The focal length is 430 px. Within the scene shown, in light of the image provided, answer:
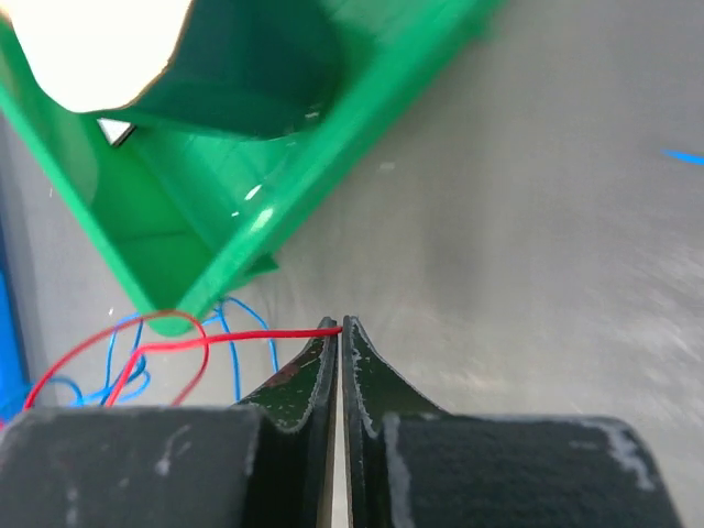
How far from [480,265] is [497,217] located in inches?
0.94

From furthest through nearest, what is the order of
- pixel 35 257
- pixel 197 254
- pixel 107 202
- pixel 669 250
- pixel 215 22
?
pixel 35 257 > pixel 197 254 > pixel 107 202 > pixel 669 250 > pixel 215 22

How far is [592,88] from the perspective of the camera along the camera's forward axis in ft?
0.575

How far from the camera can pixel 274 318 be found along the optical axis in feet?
0.843

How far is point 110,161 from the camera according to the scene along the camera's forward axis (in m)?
0.258

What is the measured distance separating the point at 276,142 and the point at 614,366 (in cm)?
19.9

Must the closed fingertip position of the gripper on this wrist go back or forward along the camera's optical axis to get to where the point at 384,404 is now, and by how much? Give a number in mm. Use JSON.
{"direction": "back", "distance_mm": 71}

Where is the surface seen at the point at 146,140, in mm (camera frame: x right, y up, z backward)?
(-133, 82, -277)

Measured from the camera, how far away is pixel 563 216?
0.186 metres

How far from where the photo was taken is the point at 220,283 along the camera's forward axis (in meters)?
0.191

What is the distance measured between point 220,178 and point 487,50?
0.161m

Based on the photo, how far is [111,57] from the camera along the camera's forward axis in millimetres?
127

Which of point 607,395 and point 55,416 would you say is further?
point 607,395

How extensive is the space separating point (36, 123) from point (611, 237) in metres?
0.300

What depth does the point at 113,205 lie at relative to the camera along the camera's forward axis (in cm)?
23.7

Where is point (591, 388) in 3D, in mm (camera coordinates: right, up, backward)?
(106, -54, -189)

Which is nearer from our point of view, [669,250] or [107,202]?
[669,250]

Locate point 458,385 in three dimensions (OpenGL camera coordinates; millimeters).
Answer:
(53, -59, -215)

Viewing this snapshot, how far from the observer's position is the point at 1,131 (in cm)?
35.1

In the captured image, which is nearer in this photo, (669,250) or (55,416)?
(55,416)

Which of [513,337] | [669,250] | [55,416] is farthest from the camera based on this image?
[513,337]

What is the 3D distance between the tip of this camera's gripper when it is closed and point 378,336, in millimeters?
84

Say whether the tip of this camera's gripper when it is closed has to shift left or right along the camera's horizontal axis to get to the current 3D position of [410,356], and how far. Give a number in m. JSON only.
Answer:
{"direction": "right", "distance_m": 0.034}

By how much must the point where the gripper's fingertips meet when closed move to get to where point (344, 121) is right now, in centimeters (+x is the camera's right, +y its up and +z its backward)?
(0.1, 7.3, -0.7)

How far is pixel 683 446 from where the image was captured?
0.177m

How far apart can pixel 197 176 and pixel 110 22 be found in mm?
142

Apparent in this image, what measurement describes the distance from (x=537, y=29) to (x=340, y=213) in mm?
122
